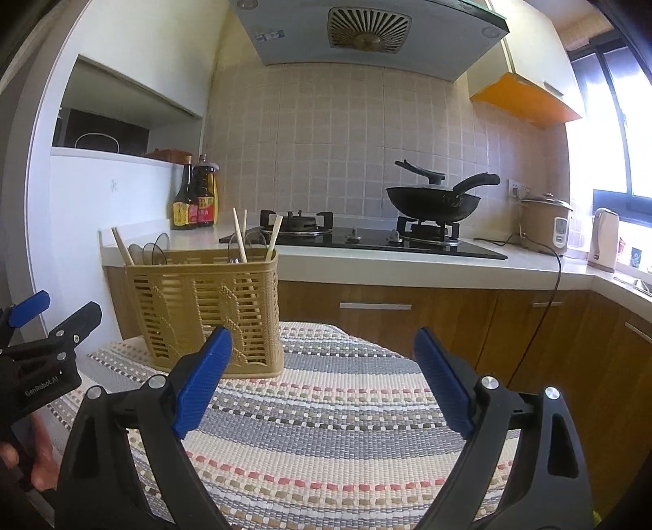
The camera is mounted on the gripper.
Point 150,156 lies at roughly seventy-six centimetres from the camera.
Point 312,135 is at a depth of ninety-five centimetres.
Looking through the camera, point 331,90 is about eighty-nine centimetres away.
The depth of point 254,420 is twenty-one centimetres.
